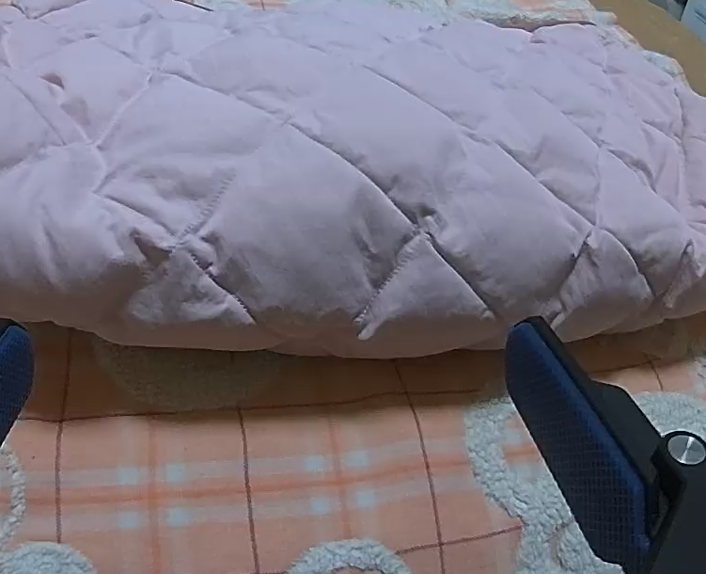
What's the distance between the orange checked blanket at (x=173, y=519) and the puffy pink quilted coat at (x=303, y=171)? (in centimetres) Reply in plain English.
The distance from the orange checked blanket at (x=173, y=519) to the puffy pink quilted coat at (x=303, y=171) is 15.6 cm.
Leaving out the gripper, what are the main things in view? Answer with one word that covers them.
Textiles
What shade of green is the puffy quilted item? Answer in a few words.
It's pale pink, not green.
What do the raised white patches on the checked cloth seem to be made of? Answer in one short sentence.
They seem to be made of a fuzzy, fleece-like pile.
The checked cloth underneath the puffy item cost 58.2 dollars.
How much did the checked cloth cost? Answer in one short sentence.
The checked cloth cost 58.2 dollars.
camera to the puffy pink quilted coat at (x=303, y=171) distance pls
(in centimetres) Reply in plain English.
The depth of the puffy pink quilted coat at (x=303, y=171) is 22.9 cm.
